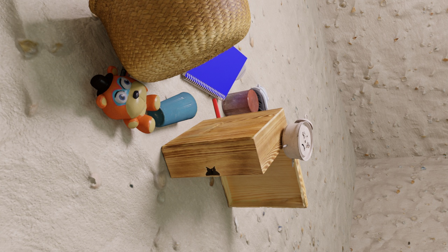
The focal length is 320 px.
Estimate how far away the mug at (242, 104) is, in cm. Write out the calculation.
Opposite edges: (222, 105), (258, 99)
True size ~ 13.3 cm
Apparent size = sqrt((258 - 222)**2 + (105 - 99)**2) = 36 px
Distance = focal length * true size / apparent size = 320 * 13.3 / 36 = 118.2 cm
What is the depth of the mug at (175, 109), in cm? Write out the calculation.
Opposite edges: (154, 119), (195, 101)
True size ~ 11.9 cm
Apparent size = sqrt((195 - 154)**2 + (119 - 101)**2) = 45 px
Distance = focal length * true size / apparent size = 320 * 11.9 / 45 = 84.6 cm
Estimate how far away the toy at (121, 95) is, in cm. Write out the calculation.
Opposite edges: (90, 82), (155, 121)
True size ~ 16.7 cm
Apparent size = sqrt((155 - 90)**2 + (121 - 82)**2) = 76 px
Distance = focal length * true size / apparent size = 320 * 16.7 / 76 = 70.3 cm
